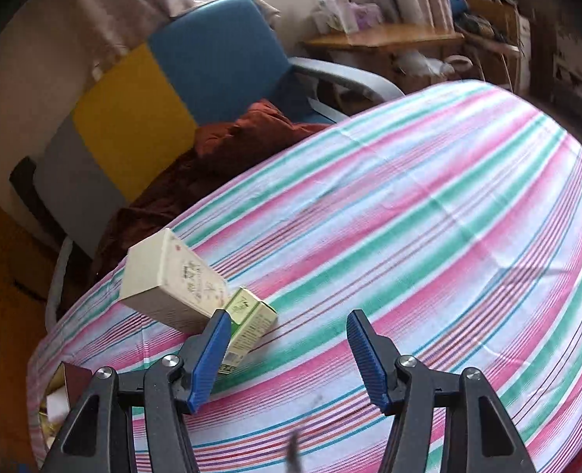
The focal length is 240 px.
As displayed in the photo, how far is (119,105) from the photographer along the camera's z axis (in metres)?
0.553

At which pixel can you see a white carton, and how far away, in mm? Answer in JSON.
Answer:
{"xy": [173, 285], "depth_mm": 149}

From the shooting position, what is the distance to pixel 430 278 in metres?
0.170

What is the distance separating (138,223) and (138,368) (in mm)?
421

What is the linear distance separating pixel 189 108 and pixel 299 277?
708mm

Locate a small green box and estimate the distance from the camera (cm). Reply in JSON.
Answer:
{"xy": [247, 324], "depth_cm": 17.5}

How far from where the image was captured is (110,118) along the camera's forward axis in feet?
1.843

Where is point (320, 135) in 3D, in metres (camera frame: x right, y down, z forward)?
(0.043, -0.149, 0.330)

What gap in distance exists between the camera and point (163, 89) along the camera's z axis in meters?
0.581

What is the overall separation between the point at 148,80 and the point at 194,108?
0.202m

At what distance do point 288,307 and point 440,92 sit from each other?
17.25 inches

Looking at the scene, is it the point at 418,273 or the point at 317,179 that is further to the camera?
the point at 317,179

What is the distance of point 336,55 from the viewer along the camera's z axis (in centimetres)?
71.8

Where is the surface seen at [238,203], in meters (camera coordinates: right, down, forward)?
(-0.067, -0.042, 0.302)

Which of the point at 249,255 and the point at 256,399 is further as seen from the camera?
the point at 249,255

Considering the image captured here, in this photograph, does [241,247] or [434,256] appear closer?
[434,256]

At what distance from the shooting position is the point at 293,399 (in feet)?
0.504

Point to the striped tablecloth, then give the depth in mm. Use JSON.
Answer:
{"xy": [410, 226], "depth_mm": 203}

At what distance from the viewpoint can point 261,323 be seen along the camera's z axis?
0.615ft

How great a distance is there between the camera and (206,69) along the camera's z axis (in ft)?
1.946
